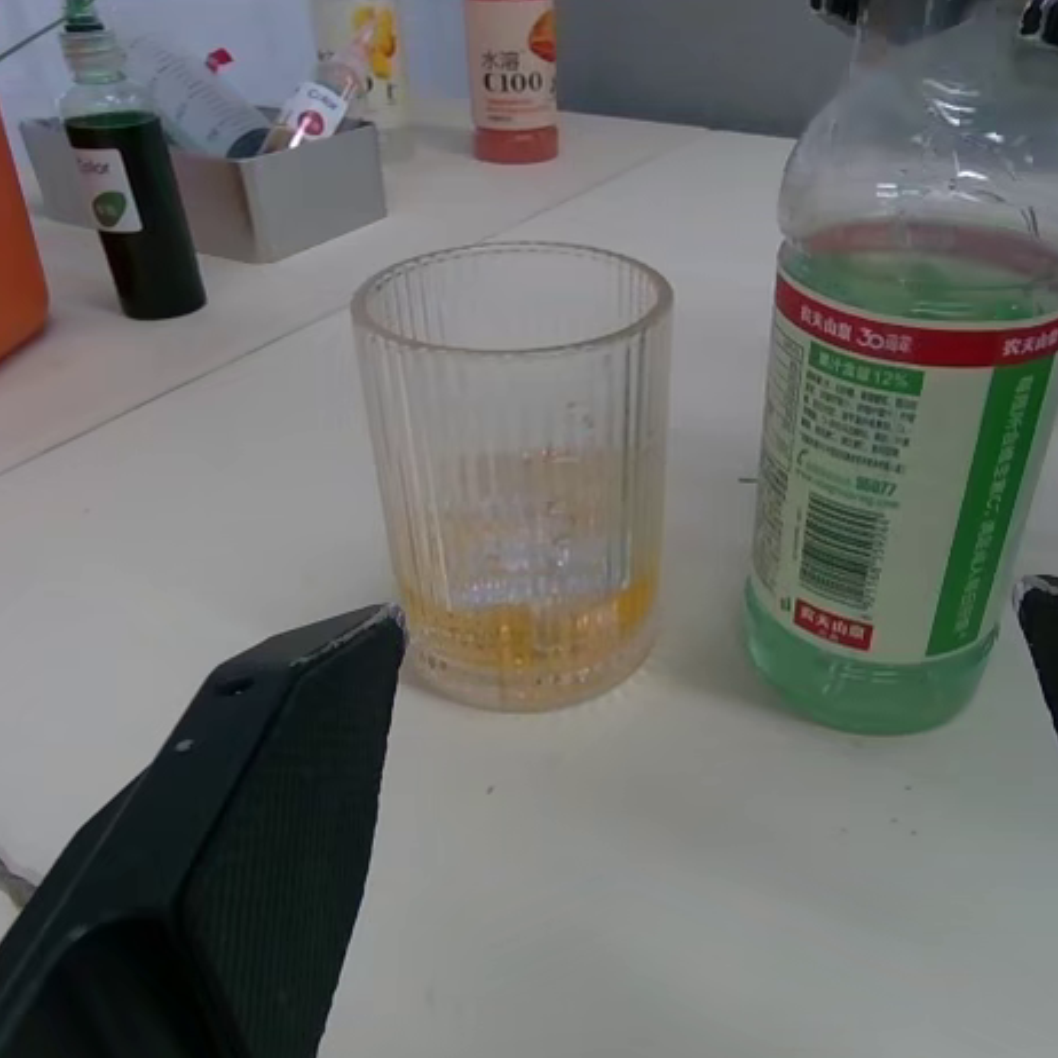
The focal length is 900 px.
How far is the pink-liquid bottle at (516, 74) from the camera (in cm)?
64.3
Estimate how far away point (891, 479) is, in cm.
18.1
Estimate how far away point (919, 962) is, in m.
0.166
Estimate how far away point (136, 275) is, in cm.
40.5
